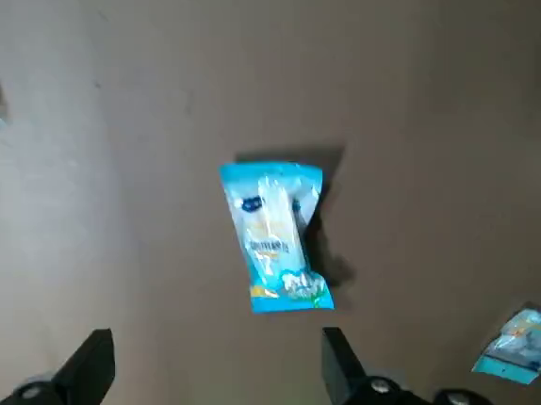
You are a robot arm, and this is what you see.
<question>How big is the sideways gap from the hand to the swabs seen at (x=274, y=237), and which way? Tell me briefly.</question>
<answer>Something like 4.1 cm to the right.</answer>
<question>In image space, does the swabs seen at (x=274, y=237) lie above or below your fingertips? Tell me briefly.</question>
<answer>The swabs seen at (x=274, y=237) appears above the fingertips in the photo.</answer>
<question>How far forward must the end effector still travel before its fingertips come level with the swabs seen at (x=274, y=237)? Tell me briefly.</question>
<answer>Close to 20.2 cm.</answer>
